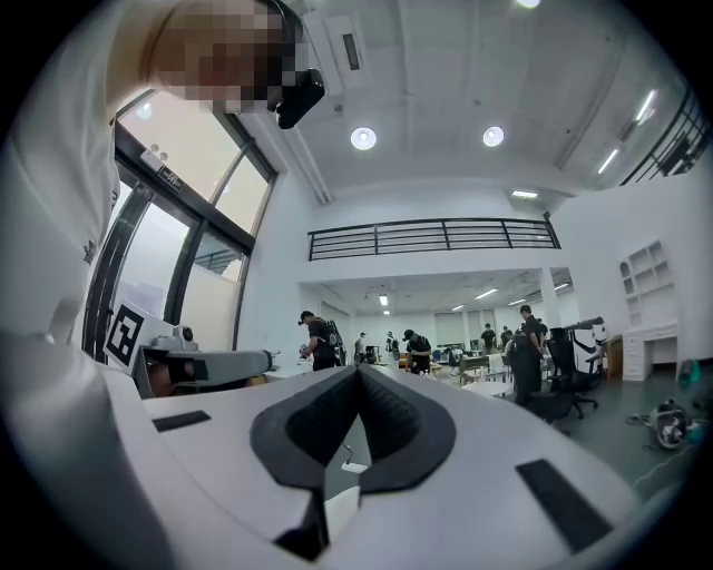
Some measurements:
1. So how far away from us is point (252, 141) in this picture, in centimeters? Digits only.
219.6
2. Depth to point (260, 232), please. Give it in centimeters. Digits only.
261.0
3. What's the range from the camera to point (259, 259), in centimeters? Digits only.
241.7
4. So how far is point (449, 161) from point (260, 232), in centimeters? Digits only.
487.6
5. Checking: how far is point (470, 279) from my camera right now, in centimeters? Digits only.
374.3
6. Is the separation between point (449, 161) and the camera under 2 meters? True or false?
false
